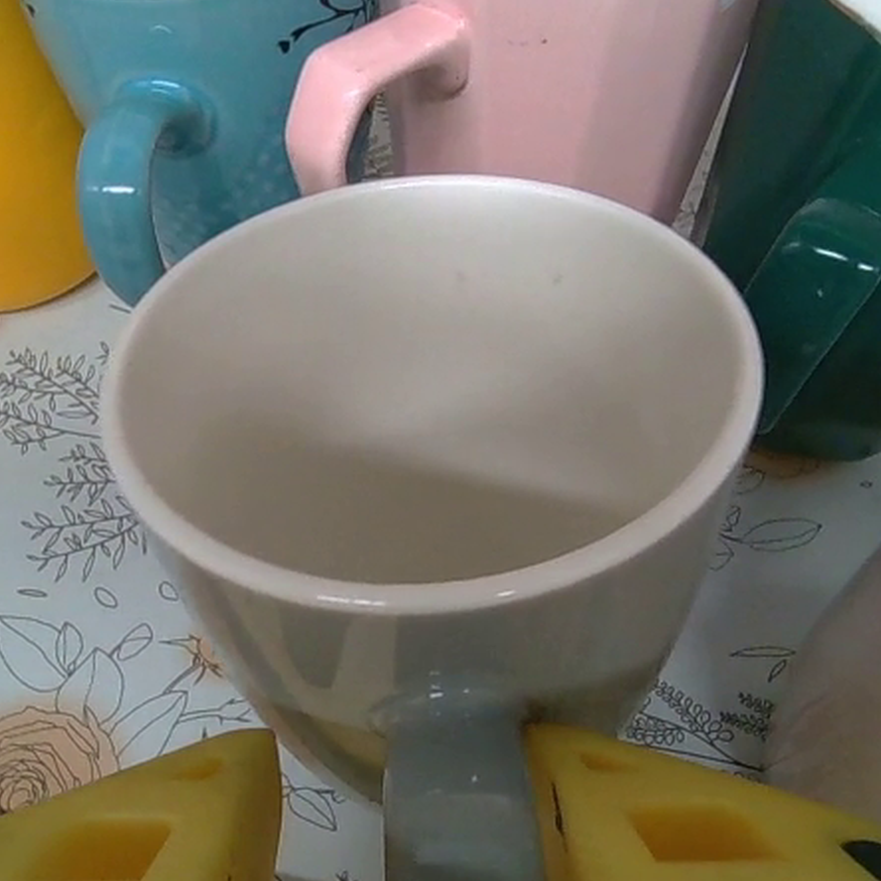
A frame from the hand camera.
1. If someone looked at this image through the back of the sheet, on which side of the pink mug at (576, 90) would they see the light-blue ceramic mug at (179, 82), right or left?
Right
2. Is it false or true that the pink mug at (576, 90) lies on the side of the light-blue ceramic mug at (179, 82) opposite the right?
False
